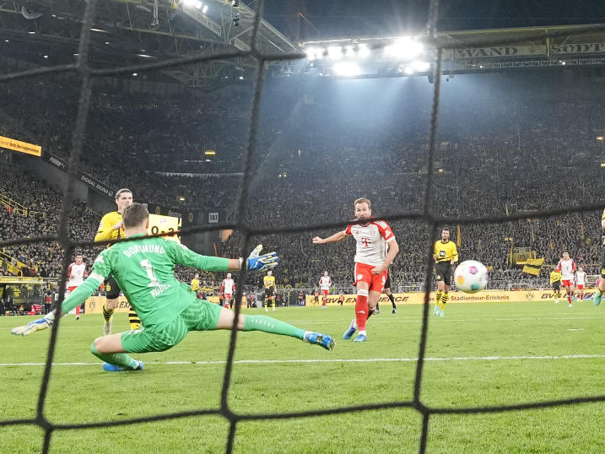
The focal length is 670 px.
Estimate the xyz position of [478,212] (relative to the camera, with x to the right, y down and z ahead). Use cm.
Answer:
(709, -59, 2700)

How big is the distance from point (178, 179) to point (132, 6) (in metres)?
12.6

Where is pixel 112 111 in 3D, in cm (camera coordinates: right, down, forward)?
(-908, -551, 3232)

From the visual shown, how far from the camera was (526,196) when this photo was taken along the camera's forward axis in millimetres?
27637

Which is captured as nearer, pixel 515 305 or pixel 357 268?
pixel 357 268

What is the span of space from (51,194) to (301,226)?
81.9 feet

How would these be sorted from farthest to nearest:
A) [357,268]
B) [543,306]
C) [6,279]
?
[6,279] > [543,306] > [357,268]

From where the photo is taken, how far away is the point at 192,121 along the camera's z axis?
1330 inches

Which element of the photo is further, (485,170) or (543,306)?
(485,170)

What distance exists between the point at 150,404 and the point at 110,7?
20.6 m

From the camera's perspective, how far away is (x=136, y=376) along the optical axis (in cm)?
499

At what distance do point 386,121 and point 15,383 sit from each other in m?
29.8

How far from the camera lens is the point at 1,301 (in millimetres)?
20066

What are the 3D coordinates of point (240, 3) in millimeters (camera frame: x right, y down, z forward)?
(-1771, -6423, 19411)

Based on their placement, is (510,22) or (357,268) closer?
(357,268)

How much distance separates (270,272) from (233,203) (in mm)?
10021

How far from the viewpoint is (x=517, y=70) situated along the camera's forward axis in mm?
26847

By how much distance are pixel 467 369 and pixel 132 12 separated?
20.7 metres

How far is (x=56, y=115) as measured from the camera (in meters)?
29.7

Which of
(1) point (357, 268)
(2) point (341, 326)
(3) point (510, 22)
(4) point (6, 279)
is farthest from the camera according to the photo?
(3) point (510, 22)

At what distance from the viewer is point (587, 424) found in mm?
3022

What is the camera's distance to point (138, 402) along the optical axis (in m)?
3.85

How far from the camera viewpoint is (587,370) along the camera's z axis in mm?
4503
